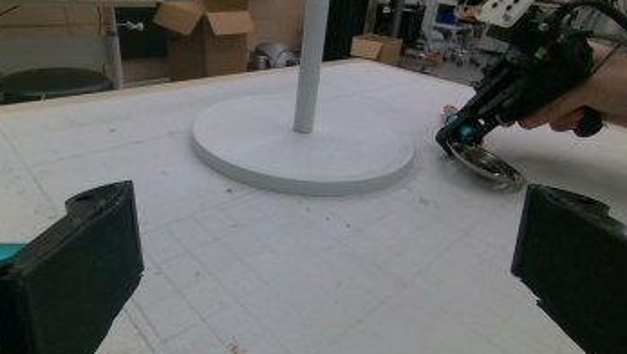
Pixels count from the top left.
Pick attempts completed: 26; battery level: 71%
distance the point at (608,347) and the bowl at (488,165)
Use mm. 303 millimeters
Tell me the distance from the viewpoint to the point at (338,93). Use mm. Somewhere near 585 millimeters.
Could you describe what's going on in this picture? A white, marked work surface holds a round pale base with an upright pole. On the right, a hand holds a black gripper device next to a shiny metal dish, and two dark gripper fingers frame the view at the bottom. Behind the table are cardboard boxes and other clutter in what looks like a lab or workshop.
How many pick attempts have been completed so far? 26 pick attempts
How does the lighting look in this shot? Rather dim and muted
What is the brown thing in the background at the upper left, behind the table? It's an open cardboard box.
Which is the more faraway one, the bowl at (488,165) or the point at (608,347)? The bowl at (488,165), I'd say.
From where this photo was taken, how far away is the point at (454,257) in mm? Close to 255 millimeters.
